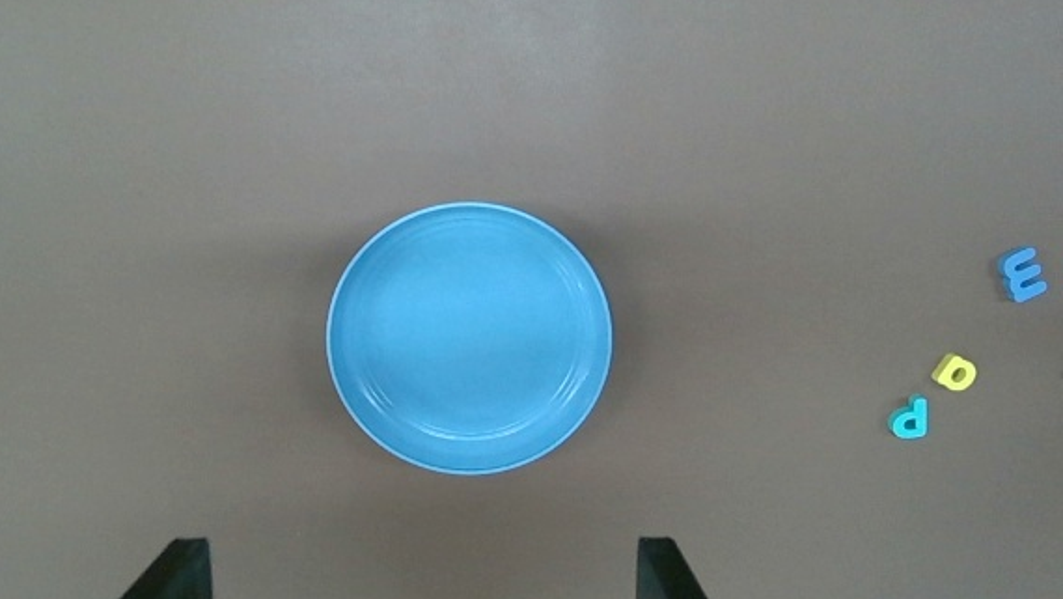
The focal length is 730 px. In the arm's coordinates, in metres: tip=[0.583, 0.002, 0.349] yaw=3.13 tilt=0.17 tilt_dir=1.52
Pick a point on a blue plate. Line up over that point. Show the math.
Blue plate: pixel (469, 333)
Going straight down, the gripper lands at: (459, 242)
Error right in the image ≈ 0.005 m
Error up in the image ≈ -0.065 m
Image right, in the arm's axes = (cos(yaw), sin(yaw)) = (cos(3.13), sin(3.13)) = (-1.000, 0.012)
Image up, in the arm's axes = (-sin(yaw), cos(yaw)) = (-0.012, -1.000)
Move = error right · image right + error up · image up = 0.005 · (-1.000, 0.012) + (-0.065) · (-0.012, -1.000) = (-0.004, 0.065) m
Goal = tip + move = (0.583, 0.002) + (-0.004, 0.065) = (0.579, 0.067) m
Distance to move = √((-0.004)² + 0.065²) = 0.065 m
Lined up before the move (within 0.02 m)? 0.065 ≥ 0.02, so no
